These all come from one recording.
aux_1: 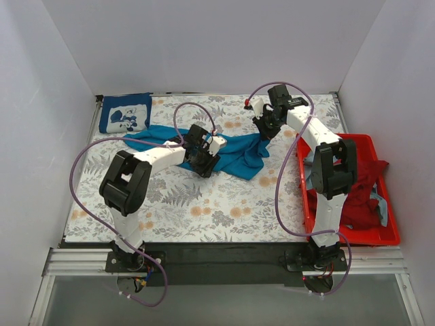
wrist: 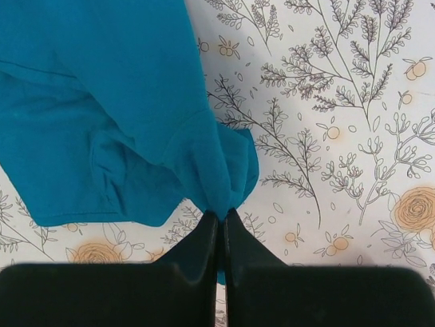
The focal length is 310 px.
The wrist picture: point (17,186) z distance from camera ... 23.4 cm
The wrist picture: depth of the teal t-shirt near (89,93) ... 21.6 cm
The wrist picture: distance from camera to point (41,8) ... 19.5 cm
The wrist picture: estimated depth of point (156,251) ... 26.0 cm
